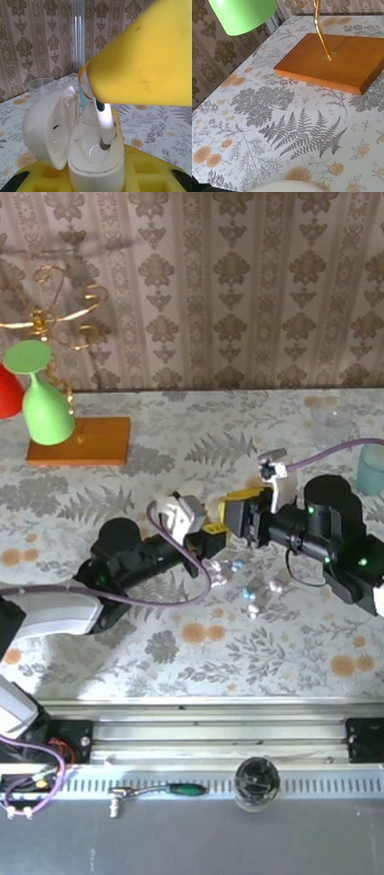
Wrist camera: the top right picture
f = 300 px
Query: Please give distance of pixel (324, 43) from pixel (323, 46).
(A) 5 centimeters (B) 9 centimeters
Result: A
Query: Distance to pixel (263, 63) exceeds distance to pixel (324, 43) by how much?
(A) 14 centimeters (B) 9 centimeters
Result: A
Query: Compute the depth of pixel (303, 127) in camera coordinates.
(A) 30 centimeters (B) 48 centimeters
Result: B
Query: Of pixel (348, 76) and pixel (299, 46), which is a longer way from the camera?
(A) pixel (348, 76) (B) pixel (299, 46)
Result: B
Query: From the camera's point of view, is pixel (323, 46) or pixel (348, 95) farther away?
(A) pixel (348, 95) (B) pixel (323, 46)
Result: B
